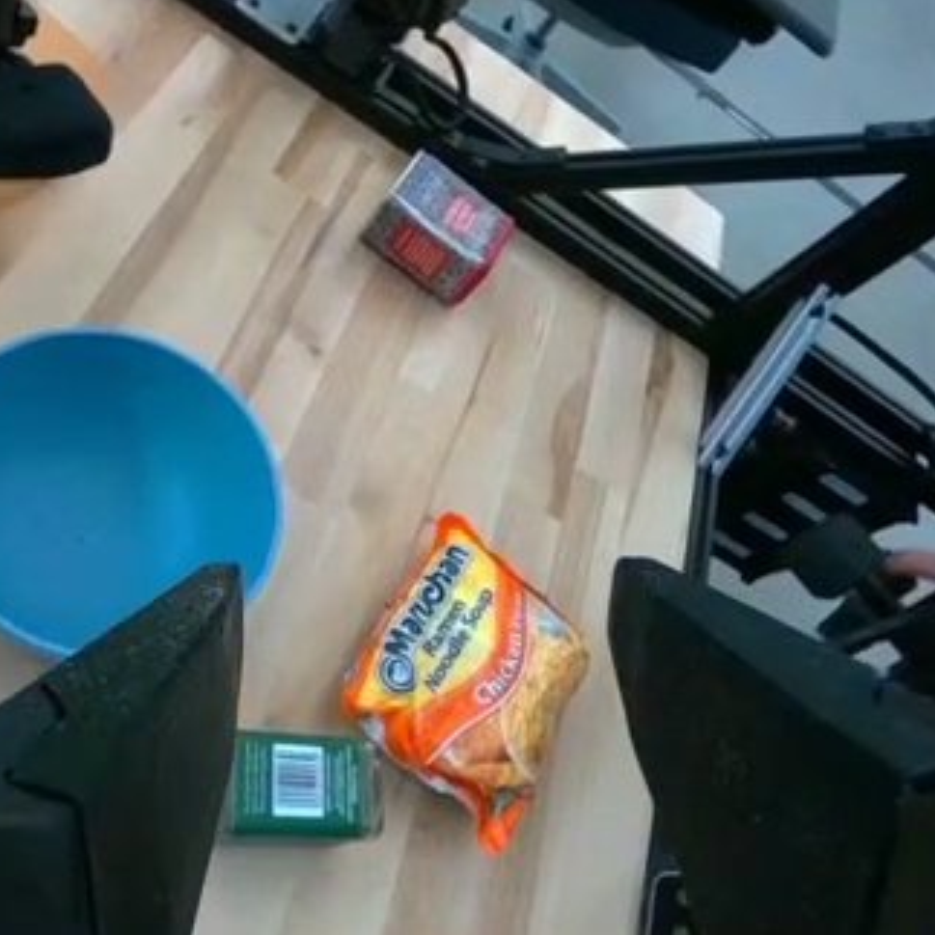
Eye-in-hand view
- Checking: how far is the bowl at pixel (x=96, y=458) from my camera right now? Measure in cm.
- Roughly 45.1 centimetres from the viewpoint.
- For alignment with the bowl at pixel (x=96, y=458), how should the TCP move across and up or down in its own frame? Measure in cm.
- It's 13.1 centimetres to the left and 11.0 centimetres down.
